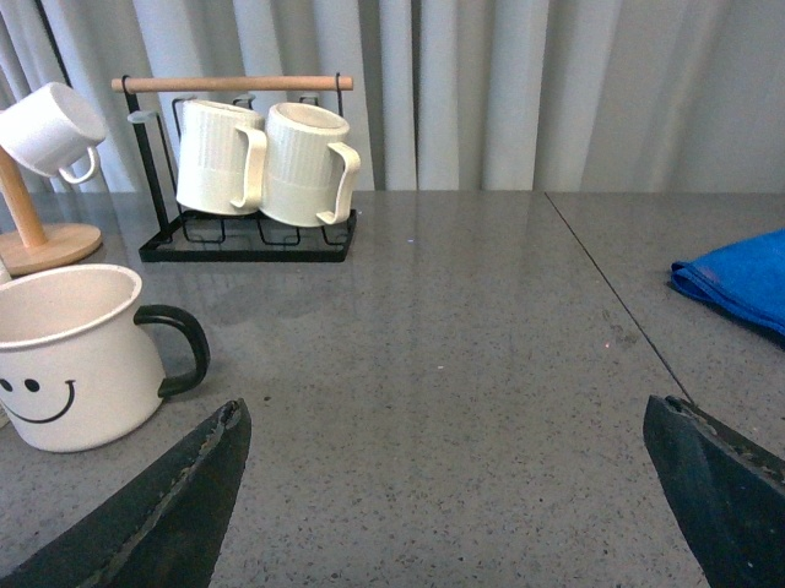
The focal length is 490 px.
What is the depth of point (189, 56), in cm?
63.6
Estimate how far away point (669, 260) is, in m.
0.506
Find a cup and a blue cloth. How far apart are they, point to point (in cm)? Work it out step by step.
Cup: at (74, 355), depth ≈ 25.7 cm
Blue cloth: at (736, 282), depth ≈ 41.9 cm
Gap in the image plane ≈ 46.9 cm
Depth gap = 41.9 - 25.7 = 16.2 cm
Total distance = sqrt(gap in the image plane^2 + depth gap^2) = sqrt(46.9^2 + 16.2^2) = 49.6 cm
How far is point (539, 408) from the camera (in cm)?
31.9
